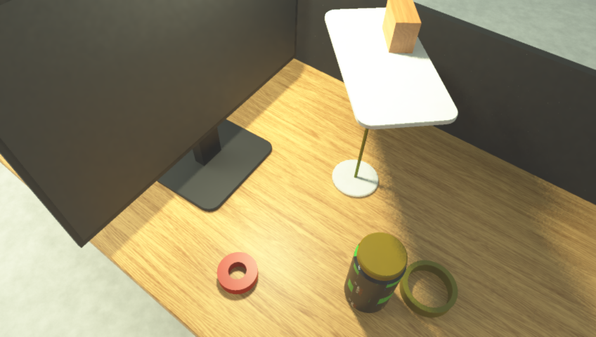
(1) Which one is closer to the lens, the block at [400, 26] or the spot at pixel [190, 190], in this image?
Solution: block at [400, 26]
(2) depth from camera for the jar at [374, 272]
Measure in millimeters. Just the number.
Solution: 563
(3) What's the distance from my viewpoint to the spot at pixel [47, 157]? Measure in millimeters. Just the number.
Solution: 500
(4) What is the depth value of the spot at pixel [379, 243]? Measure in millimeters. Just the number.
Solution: 591
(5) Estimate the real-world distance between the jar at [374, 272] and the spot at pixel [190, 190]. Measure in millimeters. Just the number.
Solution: 418
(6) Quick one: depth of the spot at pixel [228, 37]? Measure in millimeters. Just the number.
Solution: 700
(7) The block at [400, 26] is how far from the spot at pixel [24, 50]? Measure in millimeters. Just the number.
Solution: 474
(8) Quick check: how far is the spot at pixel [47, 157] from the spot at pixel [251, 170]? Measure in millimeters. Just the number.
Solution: 407
